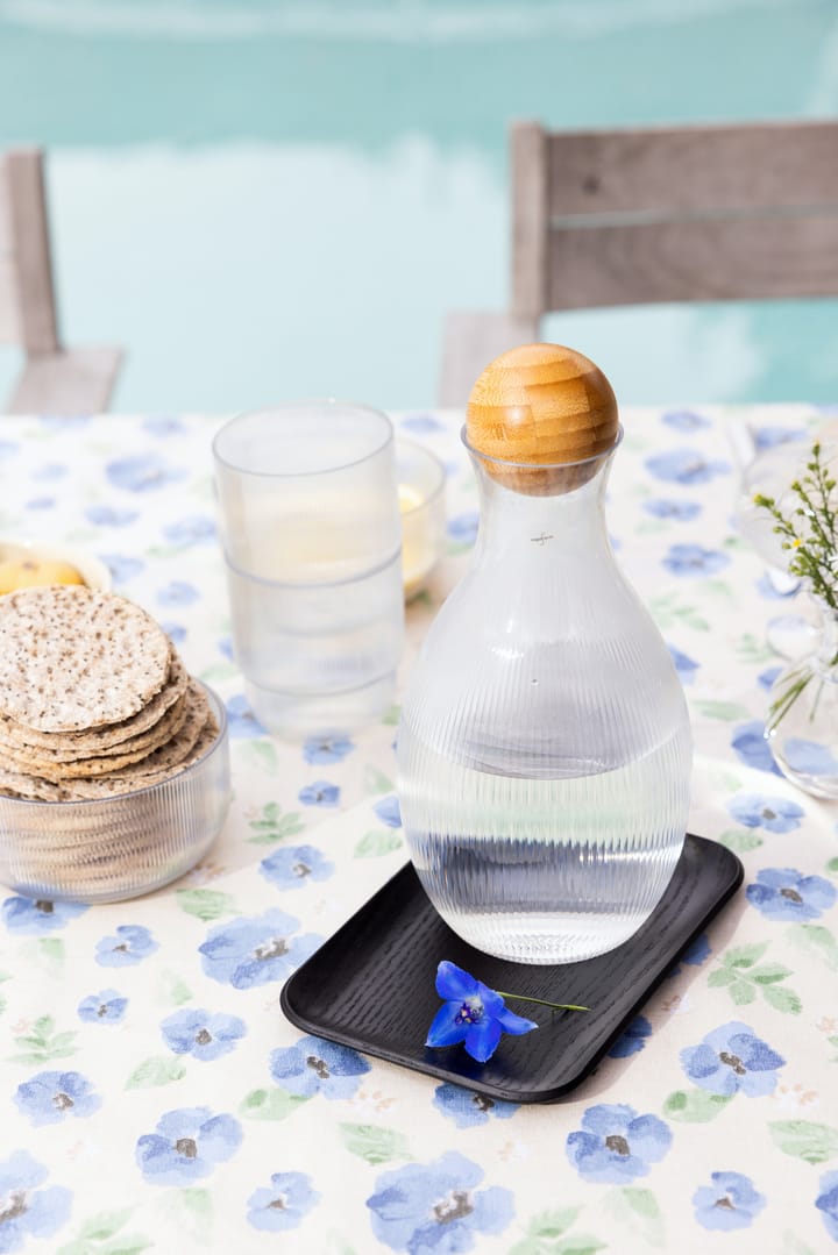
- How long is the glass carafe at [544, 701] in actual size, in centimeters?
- 27.2 centimeters
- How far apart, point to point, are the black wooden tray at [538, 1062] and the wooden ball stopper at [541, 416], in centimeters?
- 28.5 centimeters
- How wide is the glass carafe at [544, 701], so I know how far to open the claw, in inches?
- 4.9 inches
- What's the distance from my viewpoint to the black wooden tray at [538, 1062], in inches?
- 38.6 inches
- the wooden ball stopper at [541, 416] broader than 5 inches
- No
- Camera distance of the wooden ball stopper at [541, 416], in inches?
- 36.1 inches
